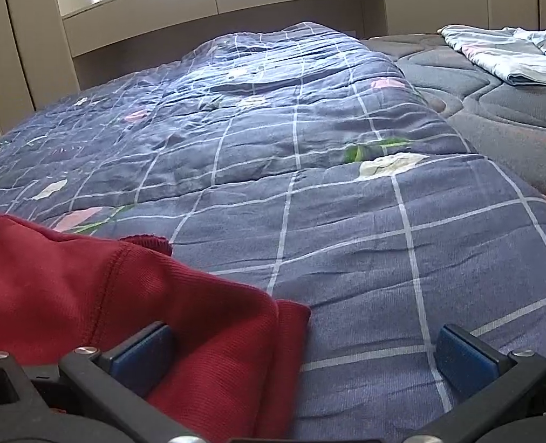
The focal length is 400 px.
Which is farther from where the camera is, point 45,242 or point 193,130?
point 193,130

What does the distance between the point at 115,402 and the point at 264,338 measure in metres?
0.080

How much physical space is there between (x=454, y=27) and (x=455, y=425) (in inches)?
43.30

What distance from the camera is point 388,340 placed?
0.147 metres

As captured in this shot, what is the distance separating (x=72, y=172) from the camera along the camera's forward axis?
45.1 centimetres

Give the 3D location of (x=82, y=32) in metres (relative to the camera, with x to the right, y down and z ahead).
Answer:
(-0.858, -0.836, 1.495)

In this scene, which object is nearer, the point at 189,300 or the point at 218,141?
the point at 189,300

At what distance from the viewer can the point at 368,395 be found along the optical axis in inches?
5.06

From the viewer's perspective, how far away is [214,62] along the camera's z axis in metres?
0.882

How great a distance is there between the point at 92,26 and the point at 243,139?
1564mm

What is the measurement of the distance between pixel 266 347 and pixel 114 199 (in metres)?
0.233

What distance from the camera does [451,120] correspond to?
1.369 ft

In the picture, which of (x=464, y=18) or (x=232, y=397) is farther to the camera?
(x=464, y=18)

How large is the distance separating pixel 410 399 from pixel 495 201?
133 mm

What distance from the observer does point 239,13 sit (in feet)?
5.072

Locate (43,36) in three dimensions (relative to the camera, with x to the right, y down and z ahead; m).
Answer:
(-1.059, -0.837, 1.465)

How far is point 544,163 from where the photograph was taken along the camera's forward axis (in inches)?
11.86

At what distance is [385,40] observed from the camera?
101.4 centimetres

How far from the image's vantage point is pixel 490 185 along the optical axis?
0.707 ft

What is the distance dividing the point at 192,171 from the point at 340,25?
59.40 inches

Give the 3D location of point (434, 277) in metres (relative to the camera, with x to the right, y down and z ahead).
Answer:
(0.072, 0.025, 0.169)

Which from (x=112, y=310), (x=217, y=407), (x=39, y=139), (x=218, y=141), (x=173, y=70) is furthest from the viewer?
(x=173, y=70)

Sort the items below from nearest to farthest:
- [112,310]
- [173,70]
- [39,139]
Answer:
1. [112,310]
2. [39,139]
3. [173,70]
